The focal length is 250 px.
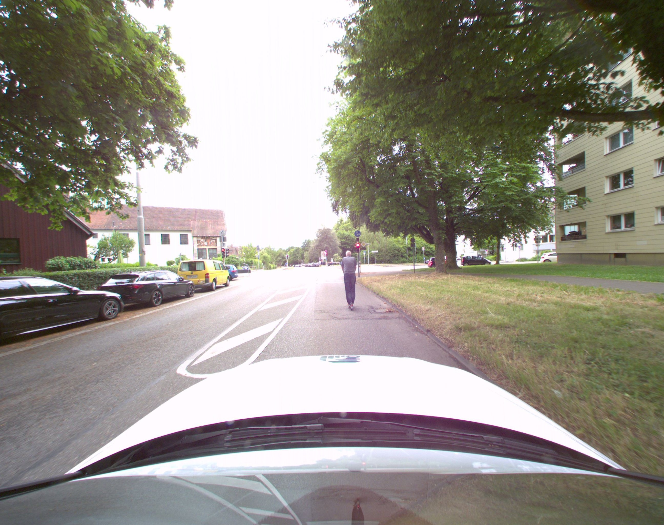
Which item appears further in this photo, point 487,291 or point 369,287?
point 369,287

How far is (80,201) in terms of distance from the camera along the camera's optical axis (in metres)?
9.17

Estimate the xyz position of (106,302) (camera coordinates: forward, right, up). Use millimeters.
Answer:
(7483, -6934, -1222)

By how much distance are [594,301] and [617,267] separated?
12.6 metres

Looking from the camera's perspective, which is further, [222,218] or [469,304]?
[222,218]

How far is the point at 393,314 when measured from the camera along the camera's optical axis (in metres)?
7.20

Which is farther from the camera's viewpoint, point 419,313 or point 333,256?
point 333,256

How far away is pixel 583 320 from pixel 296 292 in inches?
416

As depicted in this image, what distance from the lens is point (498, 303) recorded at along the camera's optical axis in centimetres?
595

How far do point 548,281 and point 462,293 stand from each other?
4.86m

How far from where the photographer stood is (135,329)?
243 inches

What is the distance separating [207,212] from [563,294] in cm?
6396

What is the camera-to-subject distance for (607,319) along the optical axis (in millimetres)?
4369

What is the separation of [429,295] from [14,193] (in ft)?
48.9

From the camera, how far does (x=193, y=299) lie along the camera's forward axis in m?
11.9

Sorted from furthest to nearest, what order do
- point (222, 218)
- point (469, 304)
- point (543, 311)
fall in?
point (222, 218) → point (469, 304) → point (543, 311)

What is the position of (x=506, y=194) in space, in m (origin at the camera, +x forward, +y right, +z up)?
(14.44, 9.84, 3.81)

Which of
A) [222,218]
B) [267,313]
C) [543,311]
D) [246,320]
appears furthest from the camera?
[222,218]

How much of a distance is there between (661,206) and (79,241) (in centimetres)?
2322

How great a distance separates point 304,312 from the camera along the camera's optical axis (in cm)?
758

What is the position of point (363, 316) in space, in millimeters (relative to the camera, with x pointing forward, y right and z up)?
(6949, 761, -1518)

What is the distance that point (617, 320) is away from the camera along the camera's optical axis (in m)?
4.29

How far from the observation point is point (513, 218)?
62.7 feet
